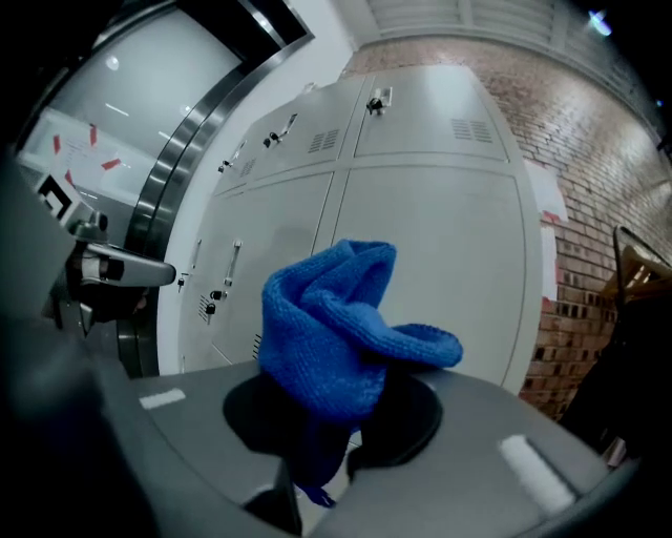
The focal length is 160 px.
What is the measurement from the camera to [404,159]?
20.8 cm

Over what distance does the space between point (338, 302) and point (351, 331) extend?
14mm

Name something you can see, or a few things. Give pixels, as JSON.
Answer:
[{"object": "blue cloth", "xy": [330, 337]}]

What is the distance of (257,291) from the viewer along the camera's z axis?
0.283 m

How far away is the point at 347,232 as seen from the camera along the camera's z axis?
22.6 centimetres

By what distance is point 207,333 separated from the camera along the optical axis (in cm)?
35.3

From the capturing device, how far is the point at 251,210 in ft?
1.145

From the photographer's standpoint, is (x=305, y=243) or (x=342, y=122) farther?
(x=342, y=122)

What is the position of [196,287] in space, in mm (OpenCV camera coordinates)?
(-464, 60, 427)

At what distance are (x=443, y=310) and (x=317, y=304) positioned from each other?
0.517 feet

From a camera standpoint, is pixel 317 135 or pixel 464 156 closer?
pixel 464 156

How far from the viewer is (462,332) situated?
141 millimetres

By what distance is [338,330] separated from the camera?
65mm

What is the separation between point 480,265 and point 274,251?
1.024ft

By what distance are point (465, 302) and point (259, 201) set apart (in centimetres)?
43.0

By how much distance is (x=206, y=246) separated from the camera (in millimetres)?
442

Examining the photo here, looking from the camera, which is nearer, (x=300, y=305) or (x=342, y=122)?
(x=300, y=305)

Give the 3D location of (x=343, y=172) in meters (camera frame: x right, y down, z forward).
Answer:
(0.013, -0.167, 0.251)
